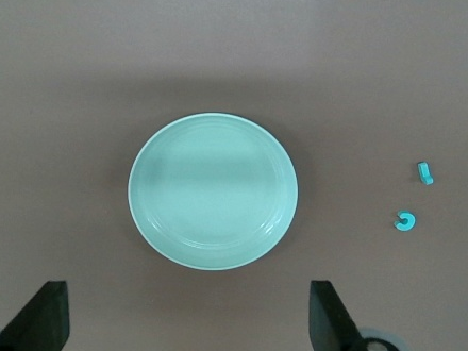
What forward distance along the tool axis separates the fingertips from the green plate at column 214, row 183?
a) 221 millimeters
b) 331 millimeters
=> b)
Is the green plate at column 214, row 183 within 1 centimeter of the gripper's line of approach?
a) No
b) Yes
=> a)
